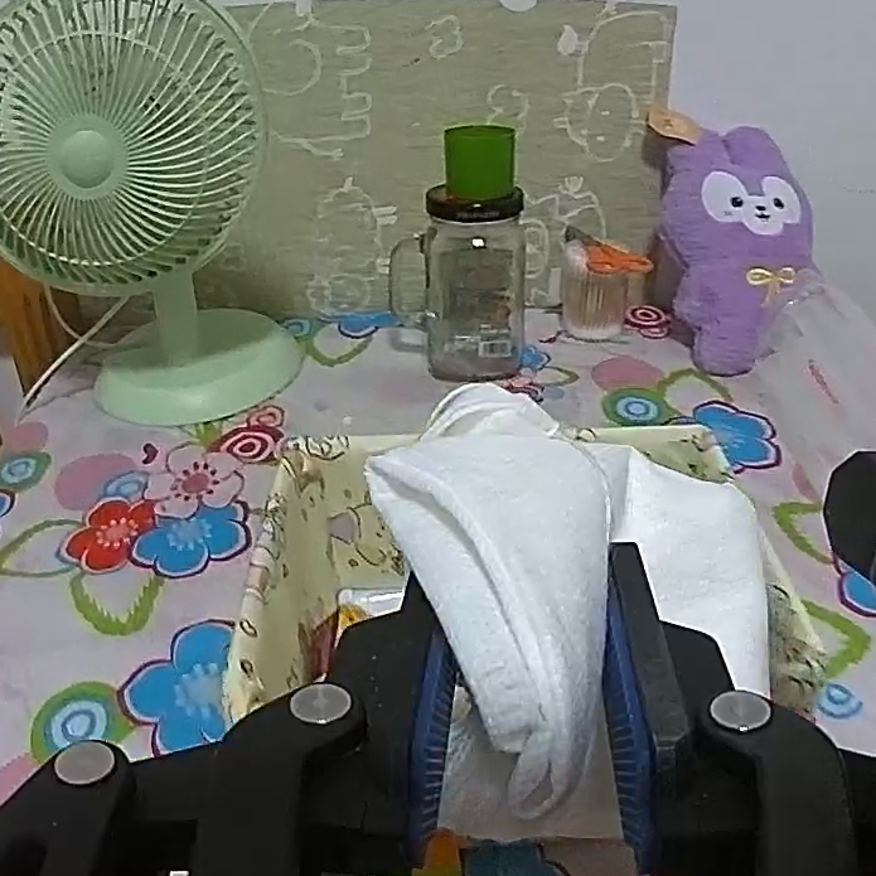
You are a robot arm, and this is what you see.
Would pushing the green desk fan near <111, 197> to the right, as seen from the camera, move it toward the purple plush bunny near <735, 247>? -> yes
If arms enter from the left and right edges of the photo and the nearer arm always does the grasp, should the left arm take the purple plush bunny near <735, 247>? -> no
